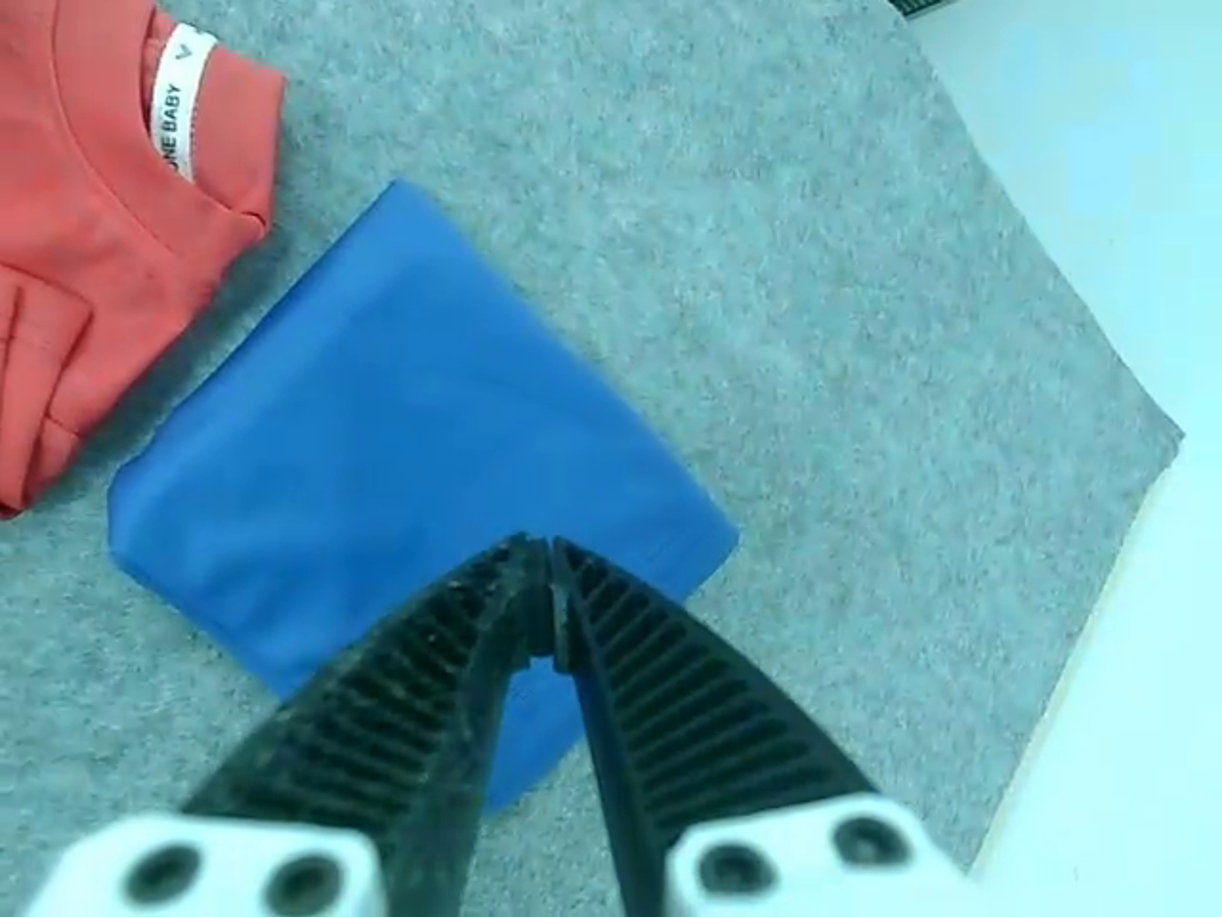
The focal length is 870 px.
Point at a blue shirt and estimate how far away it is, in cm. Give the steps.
Position in the image: (403, 461)
Edge pixels: (256, 674), (574, 356)
Span in pixels = sqrt((574 - 256)**2 + (674 - 356)**2) = 450 px
Real span ~ 14.0 cm
Distance from the camera = focal length * real span / span in pixels = 870 * 14.0 / 450 = 27.1 cm
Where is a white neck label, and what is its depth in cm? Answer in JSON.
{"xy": [178, 100], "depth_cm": 23.2}
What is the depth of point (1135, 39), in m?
0.766
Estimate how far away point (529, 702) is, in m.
0.301
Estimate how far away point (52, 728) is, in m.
0.256
